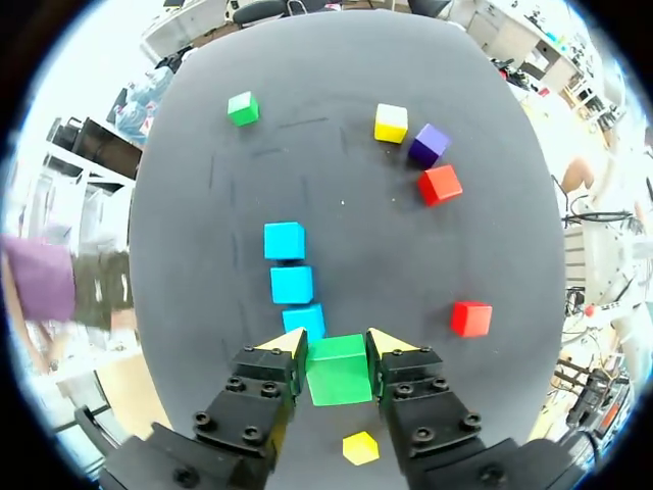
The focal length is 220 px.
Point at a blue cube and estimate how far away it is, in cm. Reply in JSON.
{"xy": [284, 239], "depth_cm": 17.9}
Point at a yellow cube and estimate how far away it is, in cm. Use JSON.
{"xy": [391, 123], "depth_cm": 18.1}
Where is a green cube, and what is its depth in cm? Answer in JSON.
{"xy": [243, 106], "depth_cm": 19.4}
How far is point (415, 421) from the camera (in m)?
0.044
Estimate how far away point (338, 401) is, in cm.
8.9
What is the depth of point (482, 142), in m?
0.208
